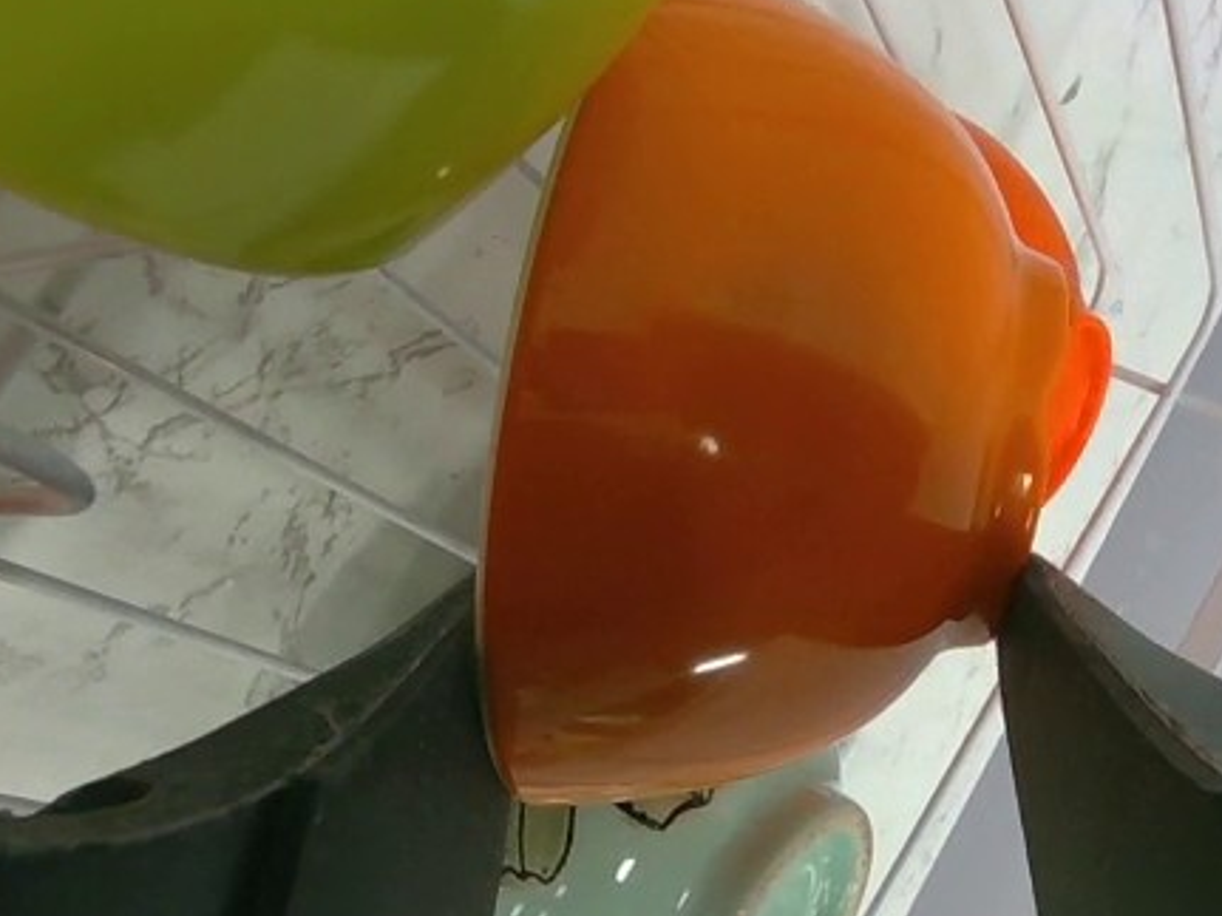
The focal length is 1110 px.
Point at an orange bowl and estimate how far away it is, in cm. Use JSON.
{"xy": [772, 460], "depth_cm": 11.2}
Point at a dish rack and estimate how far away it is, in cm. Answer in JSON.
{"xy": [4, 319], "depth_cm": 15.2}
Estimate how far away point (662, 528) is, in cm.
10.8
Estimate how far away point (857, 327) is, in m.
0.12
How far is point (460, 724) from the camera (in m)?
0.11
